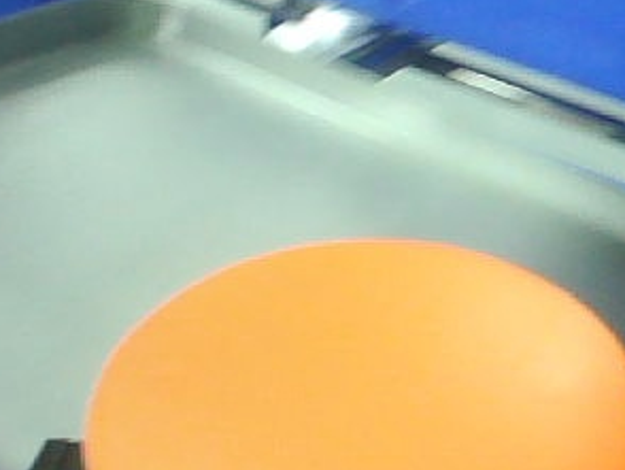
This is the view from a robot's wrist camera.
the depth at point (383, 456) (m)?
Approx. 0.087 m
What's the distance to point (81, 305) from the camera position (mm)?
Approx. 303 mm
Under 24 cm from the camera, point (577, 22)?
No
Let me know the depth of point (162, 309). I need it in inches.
Approx. 3.9 in
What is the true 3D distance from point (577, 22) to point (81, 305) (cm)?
Approx. 31.4 cm
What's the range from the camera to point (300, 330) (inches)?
Approx. 3.8 in
